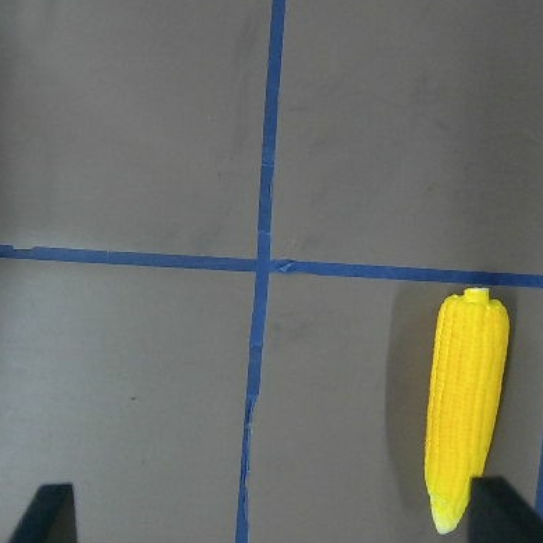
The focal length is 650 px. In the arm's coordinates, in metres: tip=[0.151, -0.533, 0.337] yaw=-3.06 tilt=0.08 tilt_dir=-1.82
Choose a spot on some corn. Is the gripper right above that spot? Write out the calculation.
Corn: pixel (472, 322)
Where the gripper would land: (228, 326)
Offset right in the image ≈ 0.172 m
Offset up in the image ≈ 0.005 m
Image right, in the arm's axes = (cos(yaw), sin(yaw)) = (cos(-3.06), sin(-3.06)) = (-0.997, -0.082)
Image up, in the arm's axes = (-sin(yaw), cos(yaw)) = (0.082, -0.997)
Move = offset right * image right + offset up * image up = 0.172 * (-0.997, -0.082) + 0.005 * (0.082, -0.997) = (-0.171, -0.019) m
Target = tip + move = (0.151, -0.533) + (-0.171, -0.019) = (-0.020, -0.552) m
Distance to move = sqrt((-0.171)^2 + (-0.019)^2) = 0.172 m
Lined up (within 0.02 m)? 0.172 >= 0.02, so no
